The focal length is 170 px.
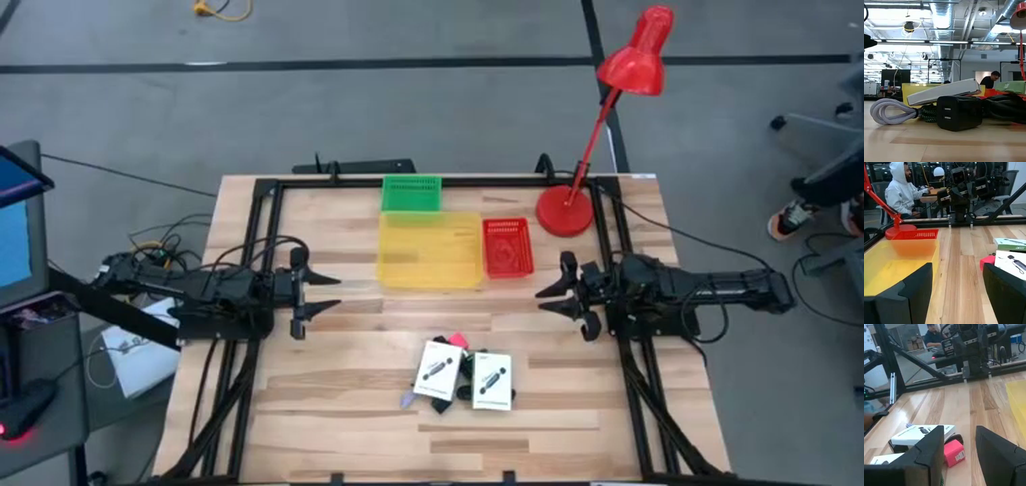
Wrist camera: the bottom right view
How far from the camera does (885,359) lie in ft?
2.44

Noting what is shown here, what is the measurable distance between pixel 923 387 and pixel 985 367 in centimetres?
30.2

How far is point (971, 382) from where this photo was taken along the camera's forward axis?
71.5 cm

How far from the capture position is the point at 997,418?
424 mm

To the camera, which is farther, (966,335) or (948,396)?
(948,396)

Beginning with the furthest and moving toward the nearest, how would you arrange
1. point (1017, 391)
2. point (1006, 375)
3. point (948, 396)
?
point (1006, 375) > point (948, 396) > point (1017, 391)

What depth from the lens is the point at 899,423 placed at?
20.87 inches

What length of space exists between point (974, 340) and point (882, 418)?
16.50 inches

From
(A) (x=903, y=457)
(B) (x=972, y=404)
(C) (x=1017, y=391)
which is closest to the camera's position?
(A) (x=903, y=457)

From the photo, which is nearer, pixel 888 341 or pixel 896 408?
pixel 896 408

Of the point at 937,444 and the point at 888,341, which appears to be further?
the point at 888,341

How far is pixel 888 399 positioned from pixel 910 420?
30.0cm

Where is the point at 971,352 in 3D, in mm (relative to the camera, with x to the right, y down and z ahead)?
(108, -216, 680)

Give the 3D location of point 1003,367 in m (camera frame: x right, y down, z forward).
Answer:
(0.267, -0.172, 0.755)

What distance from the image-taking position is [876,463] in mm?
297

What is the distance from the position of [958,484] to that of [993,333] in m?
0.45

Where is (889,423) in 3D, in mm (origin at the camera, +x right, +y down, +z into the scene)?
(-185, 60, 547)

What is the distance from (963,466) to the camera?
30.9 cm

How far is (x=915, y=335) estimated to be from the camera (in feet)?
13.32

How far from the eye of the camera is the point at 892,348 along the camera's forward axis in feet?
2.38

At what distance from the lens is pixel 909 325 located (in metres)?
3.99

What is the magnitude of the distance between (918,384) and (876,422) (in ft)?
1.02

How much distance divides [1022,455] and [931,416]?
1.513ft
